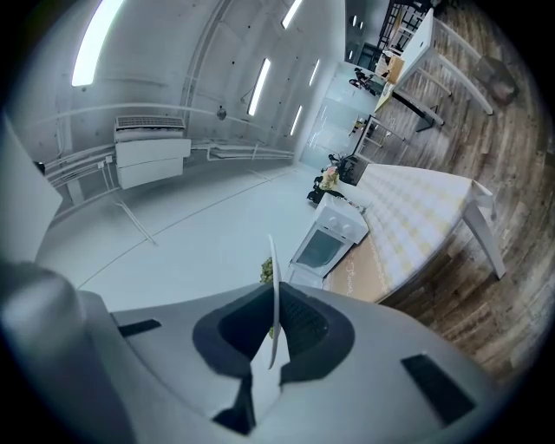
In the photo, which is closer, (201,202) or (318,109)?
(201,202)

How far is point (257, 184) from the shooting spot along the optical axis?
2.552 m

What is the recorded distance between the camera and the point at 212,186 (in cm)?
191.7

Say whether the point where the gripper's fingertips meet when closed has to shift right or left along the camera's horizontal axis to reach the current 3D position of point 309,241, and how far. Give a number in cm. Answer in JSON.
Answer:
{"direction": "right", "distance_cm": 18.3}

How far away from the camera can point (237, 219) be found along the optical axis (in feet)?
4.898

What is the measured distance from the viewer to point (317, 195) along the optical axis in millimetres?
2574

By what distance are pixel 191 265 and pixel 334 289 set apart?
0.992 meters

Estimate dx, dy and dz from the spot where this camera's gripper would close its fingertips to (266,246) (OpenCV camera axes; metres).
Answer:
(-0.103, 0.224, 1.207)

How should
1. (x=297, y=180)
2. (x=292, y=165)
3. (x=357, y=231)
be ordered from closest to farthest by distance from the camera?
(x=357, y=231), (x=297, y=180), (x=292, y=165)

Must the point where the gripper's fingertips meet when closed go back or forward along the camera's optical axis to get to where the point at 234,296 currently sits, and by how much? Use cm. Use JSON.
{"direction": "back", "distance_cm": 3.0}

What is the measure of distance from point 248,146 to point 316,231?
8.741 feet

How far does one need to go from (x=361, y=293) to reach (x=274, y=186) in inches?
102.51

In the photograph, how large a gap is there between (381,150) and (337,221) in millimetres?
3439

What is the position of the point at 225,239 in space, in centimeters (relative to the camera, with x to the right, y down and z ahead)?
(-50.2, 19.4, 119.8)

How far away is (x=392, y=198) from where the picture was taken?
46.0cm

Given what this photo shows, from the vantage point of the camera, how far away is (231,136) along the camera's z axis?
9.950 feet

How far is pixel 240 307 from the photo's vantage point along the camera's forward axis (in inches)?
2.65

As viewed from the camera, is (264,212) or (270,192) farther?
(270,192)

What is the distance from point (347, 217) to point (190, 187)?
6.630ft

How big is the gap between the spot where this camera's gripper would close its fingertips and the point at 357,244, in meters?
0.661

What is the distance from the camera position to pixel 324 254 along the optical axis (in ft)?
2.425

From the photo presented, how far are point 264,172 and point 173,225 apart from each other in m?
2.757

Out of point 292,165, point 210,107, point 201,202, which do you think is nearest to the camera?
point 201,202

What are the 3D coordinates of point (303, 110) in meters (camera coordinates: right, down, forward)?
(1.091, -4.493, 4.423)

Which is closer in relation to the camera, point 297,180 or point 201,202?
point 201,202

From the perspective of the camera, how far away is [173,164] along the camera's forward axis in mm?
1386

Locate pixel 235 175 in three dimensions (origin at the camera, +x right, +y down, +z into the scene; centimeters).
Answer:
(-87.1, -91.3, 257.2)
